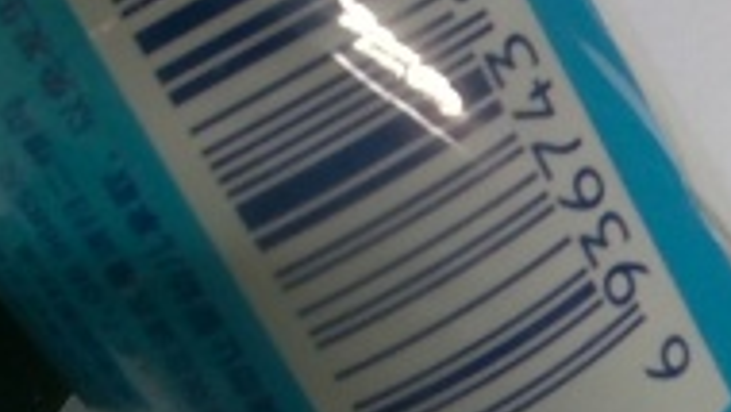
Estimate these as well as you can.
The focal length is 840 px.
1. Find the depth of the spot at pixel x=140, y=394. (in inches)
2.4 in
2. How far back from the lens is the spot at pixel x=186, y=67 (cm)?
5.2 cm
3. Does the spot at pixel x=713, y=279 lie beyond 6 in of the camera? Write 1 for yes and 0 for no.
0
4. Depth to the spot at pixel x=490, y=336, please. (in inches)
2.2 in
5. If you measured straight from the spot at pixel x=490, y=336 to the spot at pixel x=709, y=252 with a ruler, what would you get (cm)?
1.9 cm
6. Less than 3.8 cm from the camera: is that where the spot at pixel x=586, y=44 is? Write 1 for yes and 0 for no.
0
